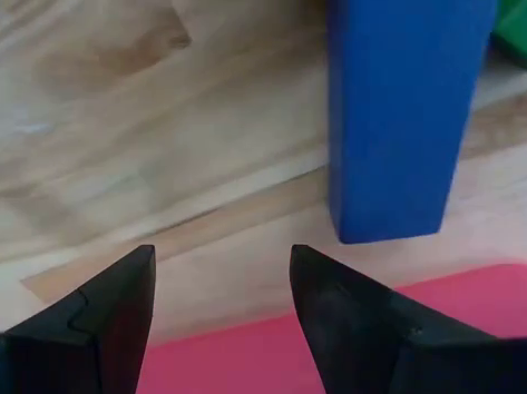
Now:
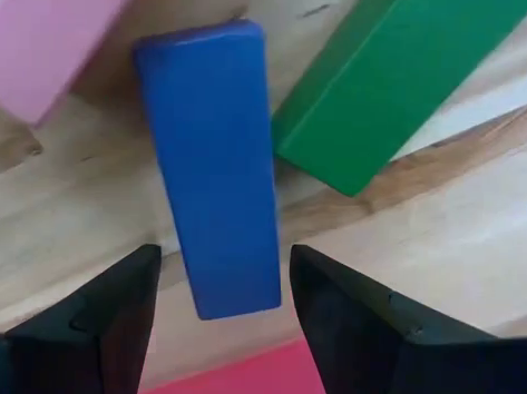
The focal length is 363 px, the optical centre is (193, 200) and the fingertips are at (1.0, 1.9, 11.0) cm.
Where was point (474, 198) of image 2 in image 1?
out of view
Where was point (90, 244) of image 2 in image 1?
[223, 157]
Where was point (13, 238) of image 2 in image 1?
[144, 149]
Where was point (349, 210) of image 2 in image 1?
out of view
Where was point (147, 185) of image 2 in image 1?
[305, 88]
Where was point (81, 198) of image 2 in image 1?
[224, 101]
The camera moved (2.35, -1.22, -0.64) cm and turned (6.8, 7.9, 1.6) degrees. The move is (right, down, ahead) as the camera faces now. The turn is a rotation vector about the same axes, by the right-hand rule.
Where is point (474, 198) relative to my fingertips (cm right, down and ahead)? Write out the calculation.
Match in image 1: out of view, so can't triangulate
Estimated depth ≈ 10.1 cm
Right of the camera = (x − centre x) × depth / focal length = (474 − 193) × 10.1 / 363 = 7.8 cm
Down from the camera = (y − centre y) × depth / focal length = (198 − 200) × 10.1 / 363 = -0.1 cm
Offset = (right, down, depth) − fingertips = (7.8, -0.1, 10.1) − (1.0, 1.9, 11.0) = (6.8, -2.0, -0.9) cm
If I closed now, would that point be between the fingertips? no
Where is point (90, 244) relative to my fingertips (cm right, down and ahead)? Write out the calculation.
Match in image 1: (223, 157)
Lens distortion: small
Without the rotation = (223, 157) rotated by (-6.8, -7.9, -1.6) degrees = (172, 200)
Parallax in x = 172 − 90 = 82 px
Pixels from centre = 172 − 193 = -21 px
Depth = (focal length × move right − pixels from centre × move ahead) / parallax = (363 × 2.35 − (-21) × (-0.64)) / 82 = (853.05 − 13.44) / 82 = 839.61 / 82 = 10.2 cm
Right of the camera = (x − centre x) × depth / focal length = (90 − 193) × 10.2 / 363 = -2.9 cm
Down from the camera = (y − centre y) × depth / focal length = (244 − 200) × 10.2 / 363 = 1.2 cm
Offset = (right, down, depth) − fingertips = (-2.9, 1.2, 10.2) − (1.0, 1.9, 11.0) = (-3.9, -0.7, -0.8) cm
If I closed now, would that point be between the fingertips? maybe
